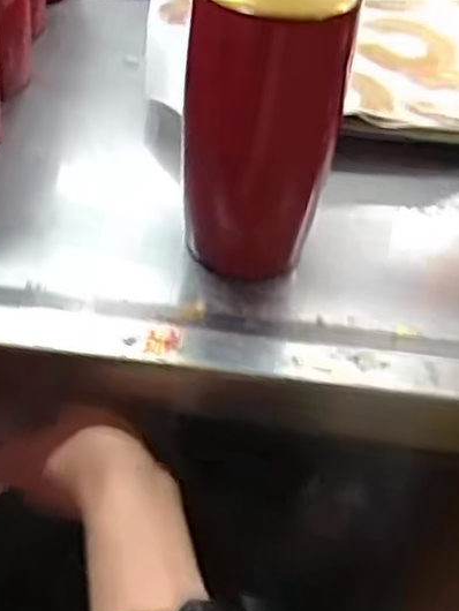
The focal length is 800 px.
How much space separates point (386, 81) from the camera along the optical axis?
0.611 m

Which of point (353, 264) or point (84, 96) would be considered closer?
point (353, 264)

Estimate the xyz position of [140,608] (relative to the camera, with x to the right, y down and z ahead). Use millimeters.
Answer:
(-39, 125, 362)

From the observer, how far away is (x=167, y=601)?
367 millimetres

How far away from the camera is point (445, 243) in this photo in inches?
20.59

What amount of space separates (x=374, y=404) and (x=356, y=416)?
13mm

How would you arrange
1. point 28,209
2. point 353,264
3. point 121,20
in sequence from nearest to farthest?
point 353,264 → point 28,209 → point 121,20

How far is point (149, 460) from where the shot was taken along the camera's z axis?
41.5 centimetres

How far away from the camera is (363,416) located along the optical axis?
0.435 meters

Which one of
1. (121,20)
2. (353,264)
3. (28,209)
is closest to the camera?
(353,264)

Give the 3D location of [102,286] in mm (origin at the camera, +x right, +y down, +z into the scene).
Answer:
(-98, -15, 612)

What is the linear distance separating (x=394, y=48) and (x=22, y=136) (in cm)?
31.0

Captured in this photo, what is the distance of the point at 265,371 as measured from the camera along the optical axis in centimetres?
42.0

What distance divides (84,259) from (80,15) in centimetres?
23.2

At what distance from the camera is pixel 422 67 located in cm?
63.1

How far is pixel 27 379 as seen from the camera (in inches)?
17.19

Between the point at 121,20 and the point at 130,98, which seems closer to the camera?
the point at 130,98

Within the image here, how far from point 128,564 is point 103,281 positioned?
280 millimetres

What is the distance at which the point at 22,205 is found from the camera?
0.580m

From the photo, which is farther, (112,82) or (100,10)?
(100,10)

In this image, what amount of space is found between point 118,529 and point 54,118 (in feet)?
1.033

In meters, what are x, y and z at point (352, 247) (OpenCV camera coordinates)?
(0.078, -0.039, 0.521)

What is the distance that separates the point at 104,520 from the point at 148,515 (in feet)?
0.067
